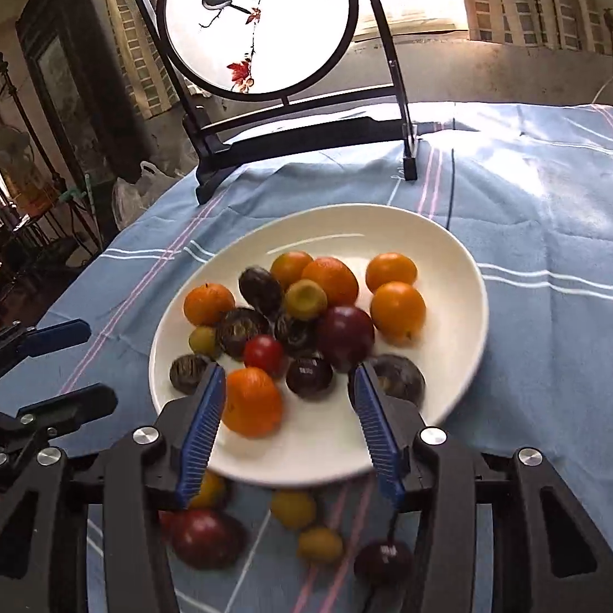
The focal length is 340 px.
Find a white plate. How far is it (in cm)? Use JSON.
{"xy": [318, 443], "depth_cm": 18.9}
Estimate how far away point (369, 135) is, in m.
0.447
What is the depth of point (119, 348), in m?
0.321
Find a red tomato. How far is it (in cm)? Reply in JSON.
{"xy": [263, 351], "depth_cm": 22.4}
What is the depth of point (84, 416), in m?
0.135
